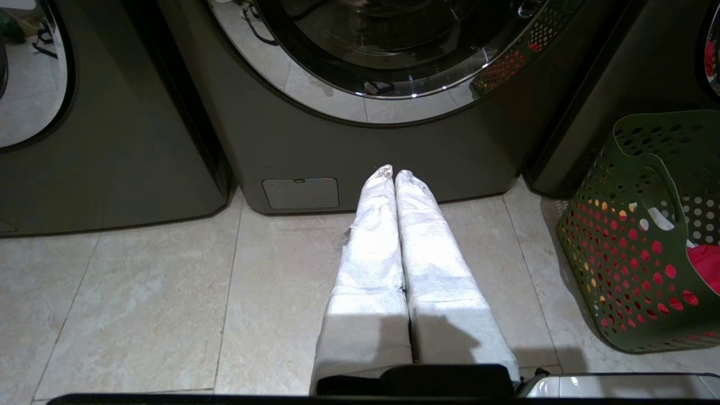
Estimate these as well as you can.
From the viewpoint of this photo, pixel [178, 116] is 0.654m away.
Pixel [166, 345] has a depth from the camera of 0.719m.
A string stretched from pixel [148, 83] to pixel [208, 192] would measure 0.294m.
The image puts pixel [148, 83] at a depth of 0.582m.
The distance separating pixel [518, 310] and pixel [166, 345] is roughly 0.723m.
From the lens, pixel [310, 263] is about 0.824m away.
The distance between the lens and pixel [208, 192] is 0.825m.
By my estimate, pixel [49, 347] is 0.721m from the camera.
